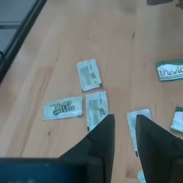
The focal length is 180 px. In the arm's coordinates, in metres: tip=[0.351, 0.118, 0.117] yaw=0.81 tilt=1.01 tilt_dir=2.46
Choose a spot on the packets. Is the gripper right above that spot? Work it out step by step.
Packets: at (92, 106)
Going straight down, the gripper lands at: (130, 176)
Error right in the image: about -0.049 m
Error up in the image: about 0.097 m
Image right, in the arm's axes = (cos(yaw), sin(yaw)) = (cos(0.81), sin(0.81)) = (0.689, 0.724)
Image up, in the arm's axes = (-sin(yaw), cos(yaw)) = (-0.724, 0.689)
Move = error right * image right + error up * image up = -0.049 * (0.689, 0.724) + 0.097 * (-0.724, 0.689) = (-0.104, 0.031) m
New position = tip + move = (0.351, 0.118) + (-0.104, 0.031) = (0.247, 0.149) m
Distance to move = sqrt((-0.104)^2 + 0.031^2) = 0.109 m
Lined up (within 0.02 m)? 0.109 >= 0.02, so no
